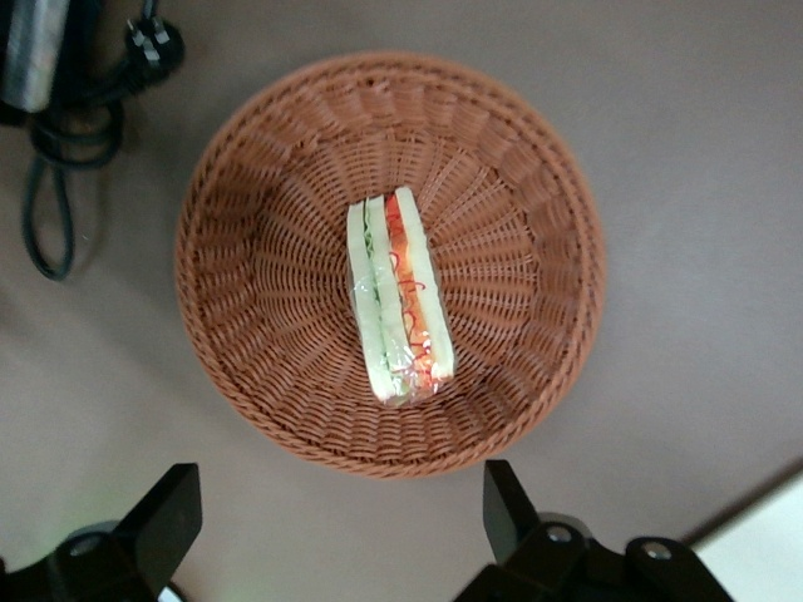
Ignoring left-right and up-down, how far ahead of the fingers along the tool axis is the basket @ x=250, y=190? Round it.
about 21 centimetres

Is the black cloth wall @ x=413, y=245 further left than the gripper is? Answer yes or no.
I can't see the black cloth wall here.

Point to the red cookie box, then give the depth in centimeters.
I can't spot any red cookie box.

